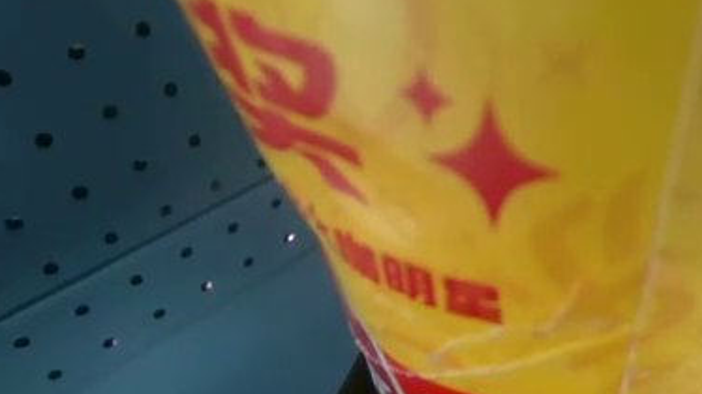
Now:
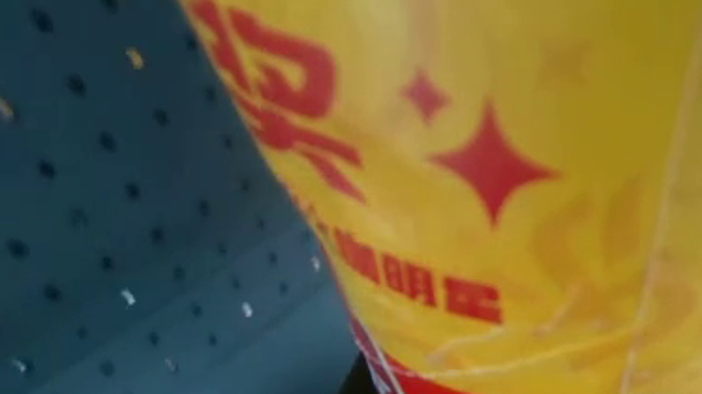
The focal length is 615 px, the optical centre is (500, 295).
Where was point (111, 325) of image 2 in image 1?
[194, 207]
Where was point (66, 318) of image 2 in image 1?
[152, 192]
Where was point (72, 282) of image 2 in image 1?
[159, 156]
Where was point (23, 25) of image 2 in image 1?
out of view
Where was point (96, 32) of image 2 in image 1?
out of view
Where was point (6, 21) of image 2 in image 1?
out of view
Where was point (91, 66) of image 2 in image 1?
out of view
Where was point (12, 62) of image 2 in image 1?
out of view
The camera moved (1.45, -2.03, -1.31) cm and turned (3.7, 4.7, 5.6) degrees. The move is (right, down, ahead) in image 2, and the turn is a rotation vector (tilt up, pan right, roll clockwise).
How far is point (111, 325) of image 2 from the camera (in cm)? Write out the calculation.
In image 1: (194, 207)
Lens distortion: small
With the camera's turn undone = (194, 207) rotated by (-3.7, -4.7, -5.6) degrees = (125, 278)
Parallax in y = 278 - 325 = -47 px
Pixels from centre = 278 - 295 = -17 px
Depth = (focal length · move down - pixels from centre · move ahead) / parallax = (615 · (-2.03) - (-17) · (-1.31)) / (-47) = (-1248.45 - 22.27) / (-47) = -1270.72 / (-47) = 27.0 cm
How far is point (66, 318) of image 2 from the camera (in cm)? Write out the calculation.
In image 1: (152, 192)
Lens distortion: small
With the camera's turn undone = (152, 192) rotated by (-3.7, -4.7, -5.6) degrees = (78, 266)
Parallax in y = 266 - 318 = -52 px
Pixels from centre = 266 - 295 = -29 px
Depth = (focal length · move down - pixels from centre · move ahead) / parallax = (615 · (-2.03) - (-29) · (-1.31)) / (-52) = (-1248.45 - 37.99) / (-52) = -1286.44 / (-52) = 24.7 cm
